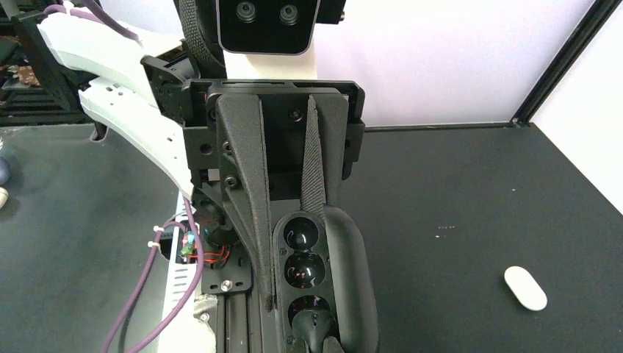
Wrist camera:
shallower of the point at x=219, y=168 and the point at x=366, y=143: The point at x=219, y=168
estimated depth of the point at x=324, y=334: 4.0 in
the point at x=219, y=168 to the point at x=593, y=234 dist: 28.2 in
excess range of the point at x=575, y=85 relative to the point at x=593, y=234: 5.3 in
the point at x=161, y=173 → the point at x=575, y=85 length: 35.9 in
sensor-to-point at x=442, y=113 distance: 32.3 in
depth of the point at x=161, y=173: 22.9 in
